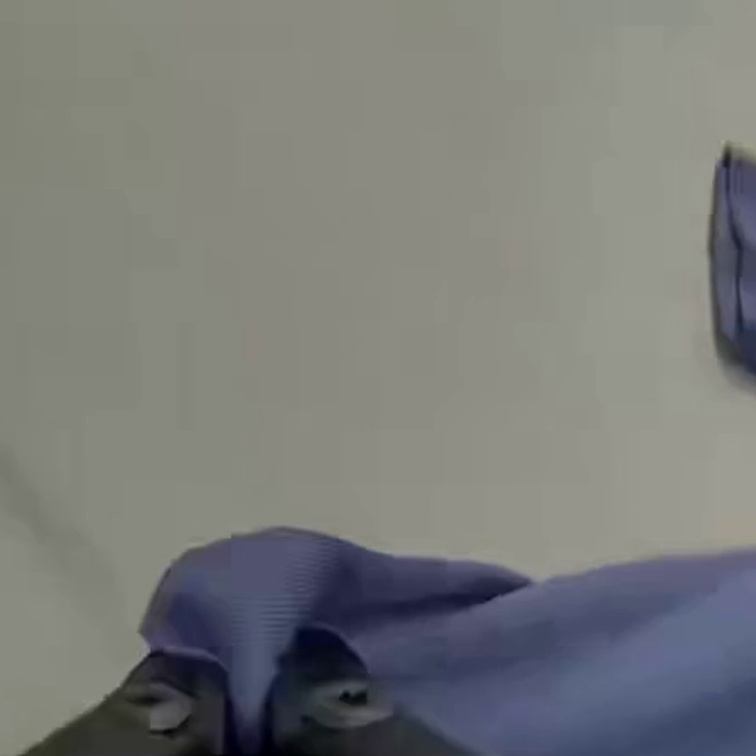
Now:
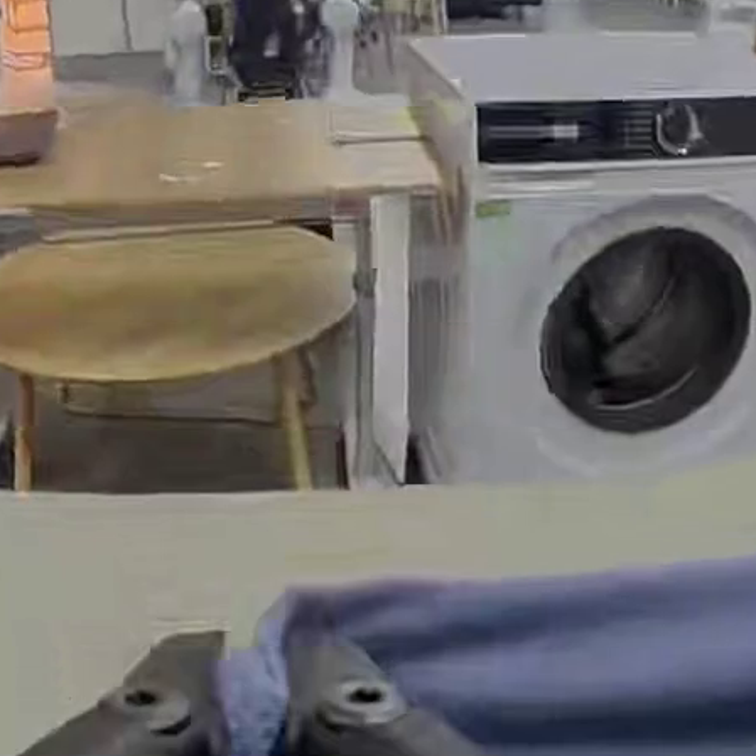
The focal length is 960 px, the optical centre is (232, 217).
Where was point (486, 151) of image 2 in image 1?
out of view
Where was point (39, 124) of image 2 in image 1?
out of view
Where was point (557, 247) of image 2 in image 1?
out of view
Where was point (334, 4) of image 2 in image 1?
out of view
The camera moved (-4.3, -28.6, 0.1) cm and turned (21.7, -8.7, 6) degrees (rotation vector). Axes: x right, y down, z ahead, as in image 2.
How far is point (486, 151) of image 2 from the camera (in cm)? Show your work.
Match in image 1: out of view, so can't triangulate
Depth ≈ 125.9 cm
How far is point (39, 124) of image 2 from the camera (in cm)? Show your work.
Match in image 1: out of view, so can't triangulate
Depth ≈ 169.8 cm
